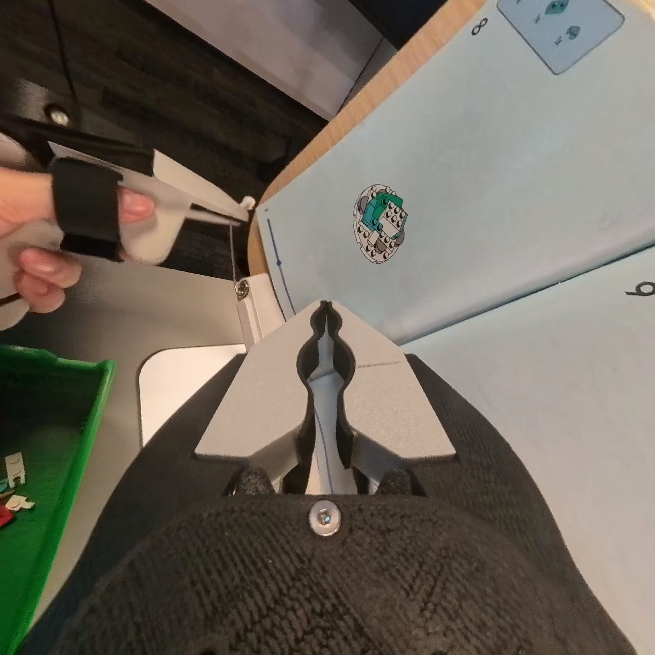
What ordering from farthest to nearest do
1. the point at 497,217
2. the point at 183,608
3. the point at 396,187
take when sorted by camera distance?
the point at 396,187, the point at 497,217, the point at 183,608

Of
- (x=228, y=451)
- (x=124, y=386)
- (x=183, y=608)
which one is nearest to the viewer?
(x=183, y=608)

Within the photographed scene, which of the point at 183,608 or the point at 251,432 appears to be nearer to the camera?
the point at 183,608

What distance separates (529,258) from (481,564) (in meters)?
0.094

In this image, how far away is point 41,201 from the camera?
12.7cm

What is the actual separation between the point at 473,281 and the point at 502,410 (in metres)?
0.049

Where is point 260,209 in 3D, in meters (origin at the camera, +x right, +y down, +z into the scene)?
(-0.045, -0.079, 0.185)

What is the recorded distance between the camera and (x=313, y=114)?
224.0 cm

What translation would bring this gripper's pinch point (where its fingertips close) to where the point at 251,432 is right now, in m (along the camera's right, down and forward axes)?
(-0.019, 0.040, -0.083)

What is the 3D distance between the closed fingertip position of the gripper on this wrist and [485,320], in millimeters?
79

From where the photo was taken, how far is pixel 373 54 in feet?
6.269

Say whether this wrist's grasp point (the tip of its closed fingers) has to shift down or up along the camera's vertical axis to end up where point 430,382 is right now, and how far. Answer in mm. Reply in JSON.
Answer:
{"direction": "down", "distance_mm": 30}

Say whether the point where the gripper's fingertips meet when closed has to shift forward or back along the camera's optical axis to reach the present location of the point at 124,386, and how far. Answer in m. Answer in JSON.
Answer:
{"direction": "forward", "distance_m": 0.100}

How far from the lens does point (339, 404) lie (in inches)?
3.07

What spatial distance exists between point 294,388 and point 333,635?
5.2 cm

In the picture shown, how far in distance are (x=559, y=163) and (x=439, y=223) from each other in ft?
0.132

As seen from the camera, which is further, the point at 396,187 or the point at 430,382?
the point at 396,187

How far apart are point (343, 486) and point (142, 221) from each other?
0.590ft

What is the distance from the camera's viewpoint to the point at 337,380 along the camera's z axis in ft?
0.465

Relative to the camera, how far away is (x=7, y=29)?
1102 millimetres

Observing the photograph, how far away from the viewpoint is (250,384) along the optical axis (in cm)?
8.4

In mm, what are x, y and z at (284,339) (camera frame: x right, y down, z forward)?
(-16, 4, 104)

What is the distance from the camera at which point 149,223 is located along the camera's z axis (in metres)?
0.158

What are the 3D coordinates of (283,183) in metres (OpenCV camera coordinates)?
(-0.028, -0.092, 0.175)

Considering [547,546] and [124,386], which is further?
[124,386]

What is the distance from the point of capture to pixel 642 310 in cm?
8.0

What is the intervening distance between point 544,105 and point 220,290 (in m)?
0.329
